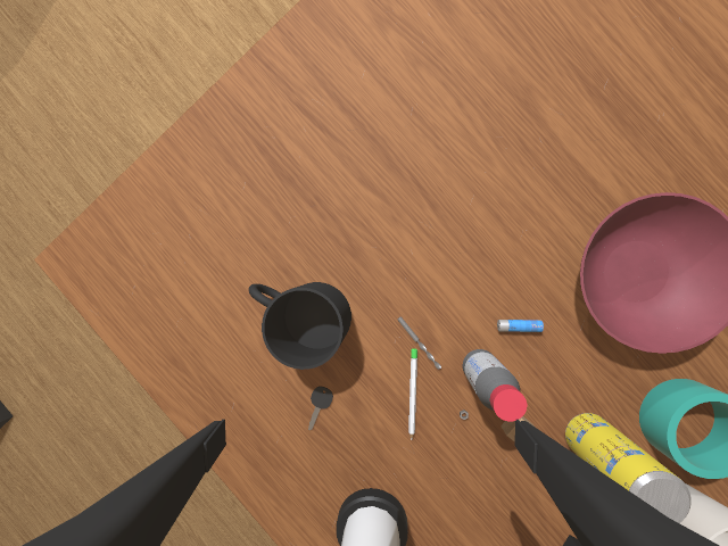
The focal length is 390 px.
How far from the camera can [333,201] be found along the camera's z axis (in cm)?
48.1

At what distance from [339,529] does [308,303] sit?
0.931ft

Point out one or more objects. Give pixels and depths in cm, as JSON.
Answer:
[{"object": "bowl", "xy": [659, 273], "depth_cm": 45.1}, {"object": "mug", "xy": [303, 322], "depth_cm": 48.7}, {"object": "key", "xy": [320, 402], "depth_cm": 49.1}, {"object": "bottle", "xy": [494, 385], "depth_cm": 37.2}, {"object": "can", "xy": [628, 464], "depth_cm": 36.0}, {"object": "battery", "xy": [520, 325], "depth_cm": 45.6}]

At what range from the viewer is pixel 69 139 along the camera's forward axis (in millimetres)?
1264

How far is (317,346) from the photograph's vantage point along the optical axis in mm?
487

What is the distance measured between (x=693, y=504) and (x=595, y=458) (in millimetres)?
130

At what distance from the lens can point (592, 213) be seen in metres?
0.458

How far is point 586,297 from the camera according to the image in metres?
0.414

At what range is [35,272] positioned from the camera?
4.251 feet

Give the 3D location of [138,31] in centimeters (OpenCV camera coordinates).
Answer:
(-72.0, -77.1, 123.0)

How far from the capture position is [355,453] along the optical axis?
494mm

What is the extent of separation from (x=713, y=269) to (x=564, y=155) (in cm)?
20.3

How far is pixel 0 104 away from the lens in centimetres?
127.7

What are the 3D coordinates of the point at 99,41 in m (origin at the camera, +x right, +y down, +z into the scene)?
(-0.851, -0.745, 1.241)

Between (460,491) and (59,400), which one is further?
(59,400)

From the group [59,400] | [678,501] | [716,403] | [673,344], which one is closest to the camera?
[678,501]

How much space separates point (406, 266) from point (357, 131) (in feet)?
0.581
